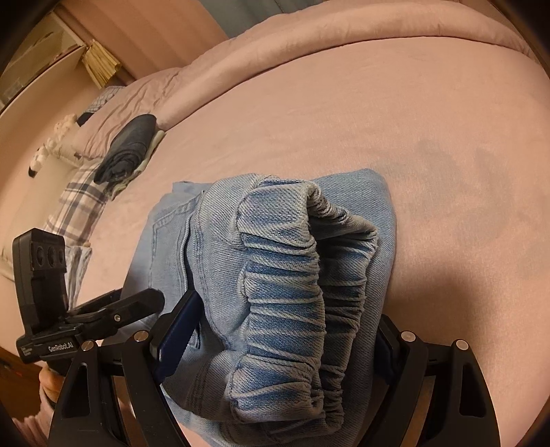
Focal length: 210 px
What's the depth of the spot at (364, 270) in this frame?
90 mm.

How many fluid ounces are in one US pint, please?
16 US fluid ounces

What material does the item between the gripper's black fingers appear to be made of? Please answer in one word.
Denim

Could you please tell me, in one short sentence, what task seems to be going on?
The robot seems to be handling or folding laundry.

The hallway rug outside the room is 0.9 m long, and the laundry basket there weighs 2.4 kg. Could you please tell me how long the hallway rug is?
The hallway rug is 0.9 m long.

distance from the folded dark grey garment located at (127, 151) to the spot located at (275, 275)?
617 mm.

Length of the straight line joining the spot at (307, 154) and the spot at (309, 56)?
321 mm.

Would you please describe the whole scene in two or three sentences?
A bundled blue fabric item with gathered folds lies on a large, soft pink surface that looks like a bed, with black gripper parts around it. Further back on the left are a folded dark grey item and some plaid fabric. The background is softly blurred.

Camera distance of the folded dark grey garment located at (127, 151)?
462 mm.

